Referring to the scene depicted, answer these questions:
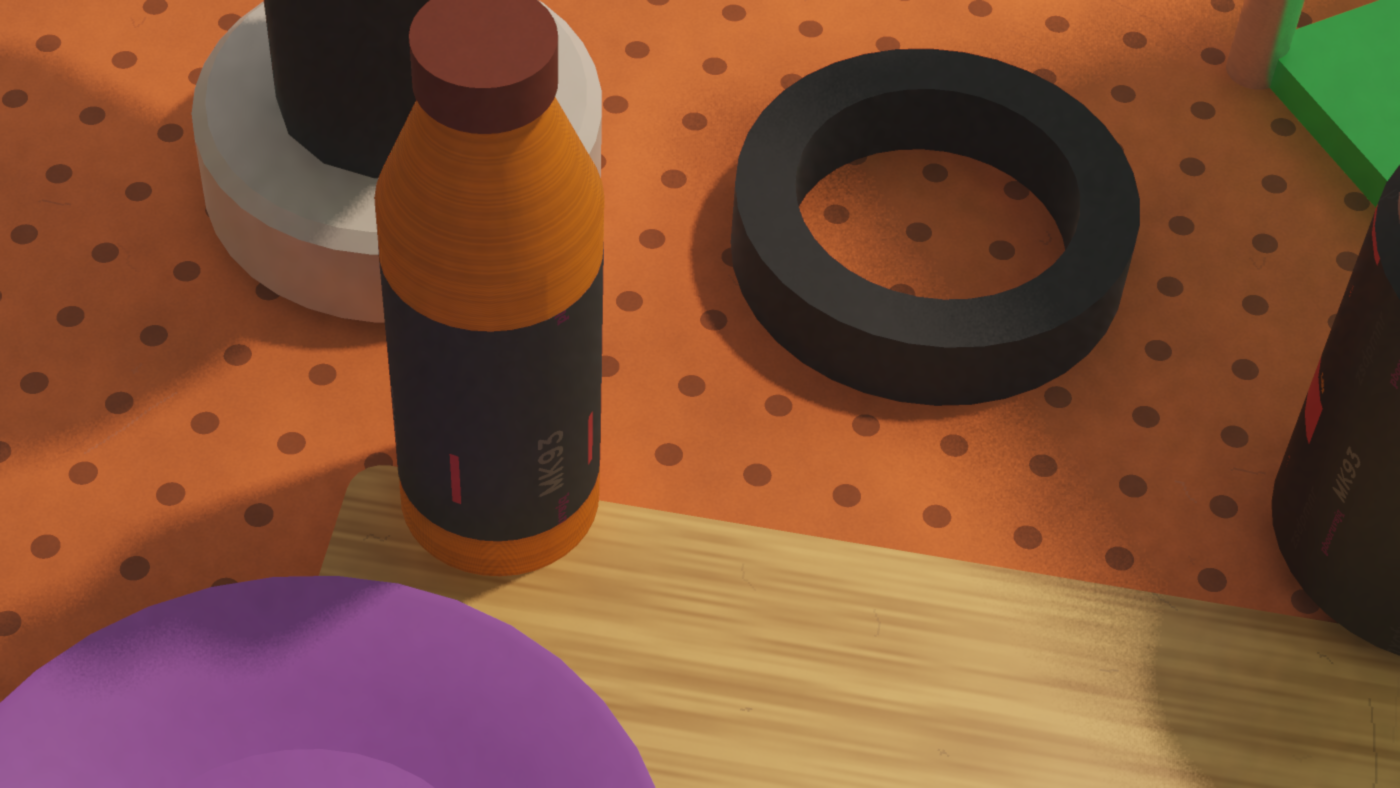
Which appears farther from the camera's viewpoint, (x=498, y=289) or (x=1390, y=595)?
(x=1390, y=595)

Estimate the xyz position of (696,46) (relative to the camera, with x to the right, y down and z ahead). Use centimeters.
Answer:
(-0.1, -10.1, 73.5)

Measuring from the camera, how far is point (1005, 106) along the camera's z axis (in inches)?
27.22

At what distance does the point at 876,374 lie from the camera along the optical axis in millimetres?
651

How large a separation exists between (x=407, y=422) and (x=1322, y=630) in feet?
0.748

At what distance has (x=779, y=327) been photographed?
66.2cm

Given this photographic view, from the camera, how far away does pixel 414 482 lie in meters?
0.601

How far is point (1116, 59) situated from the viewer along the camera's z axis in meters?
0.739

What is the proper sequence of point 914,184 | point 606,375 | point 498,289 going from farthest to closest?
point 914,184, point 606,375, point 498,289

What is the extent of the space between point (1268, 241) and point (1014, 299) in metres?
0.092

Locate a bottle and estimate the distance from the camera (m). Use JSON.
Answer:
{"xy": [492, 294], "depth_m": 0.534}

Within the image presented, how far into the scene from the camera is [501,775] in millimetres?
572

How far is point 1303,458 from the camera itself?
0.603 meters

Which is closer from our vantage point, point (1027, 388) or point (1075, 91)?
point (1027, 388)

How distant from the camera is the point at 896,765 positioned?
1.931ft

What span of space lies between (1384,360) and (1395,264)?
0.023 m

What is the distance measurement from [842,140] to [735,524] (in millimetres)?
128

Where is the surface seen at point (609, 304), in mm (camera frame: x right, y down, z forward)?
(-24, -24, 673)
